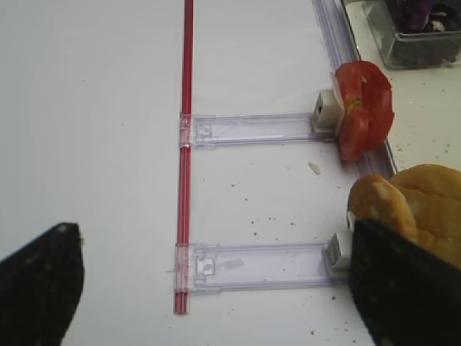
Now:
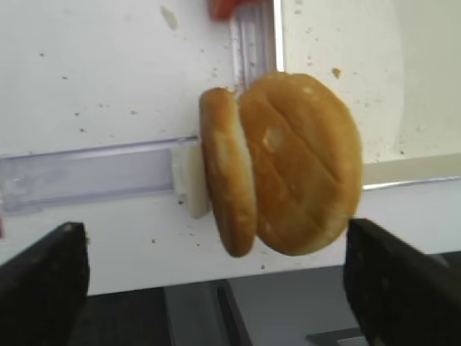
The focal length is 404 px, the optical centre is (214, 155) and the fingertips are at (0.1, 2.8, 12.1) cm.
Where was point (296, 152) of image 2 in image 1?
[432, 205]
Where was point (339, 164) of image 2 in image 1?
out of view
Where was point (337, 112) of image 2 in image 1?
[455, 169]
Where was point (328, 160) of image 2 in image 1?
[458, 195]
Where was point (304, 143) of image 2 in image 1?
[436, 195]
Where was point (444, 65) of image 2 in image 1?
out of view
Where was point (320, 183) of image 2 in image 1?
[457, 212]
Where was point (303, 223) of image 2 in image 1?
[453, 251]
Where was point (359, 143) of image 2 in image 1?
out of view
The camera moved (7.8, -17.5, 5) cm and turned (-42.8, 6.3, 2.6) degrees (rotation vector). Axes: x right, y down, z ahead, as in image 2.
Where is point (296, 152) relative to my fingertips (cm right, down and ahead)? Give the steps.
Same point in image 1: (432, 205)
Lens distortion: small
Without the rotation = (432, 205) rotated by (42.8, -6.3, -2.6) degrees = (412, -141)
Disparity in y = -141 - 152 = -293 px
Pixels from centre = -141 - 155 = -296 px
Depth = (focal length * move down - pixels from centre * move ahead) / disparity = (404 * (-17.5) - (-296) * 5) / (-293) = (-7070 - (-1480)) / (-293) = -5590 / (-293) = 19.1 cm
Right of the camera = (x - centre x) * depth / focal length = (296 - 214) * 19.1 / 404 = 3.9 cm
Down from the camera = (y - centre y) * depth / focal length = (152 - 155) * 19.1 / 404 = -0.1 cm
Offset = (right, down, depth) - fingertips = (3.9, -0.1, 19.1) - (0.1, 2.8, 12.1) = (3.8, -2.9, 7.0) cm
Between the fingers? no
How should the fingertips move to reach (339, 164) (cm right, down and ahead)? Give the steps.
Same point in image 1: out of view, so can't triangulate
Depth by eye ≈ 16.8 cm
Right of the camera = (x - centre x) * depth / focal length = (339 - 214) * 16.8 / 404 = 5.2 cm
Down from the camera = (y - centre y) * depth / focal length = (164 - 155) * 16.8 / 404 = 0.4 cm
Offset = (right, down, depth) - fingertips = (5.2, 0.4, 16.8) - (0.1, 2.8, 12.1) = (5.1, -2.4, 4.7) cm
Between the fingers? no
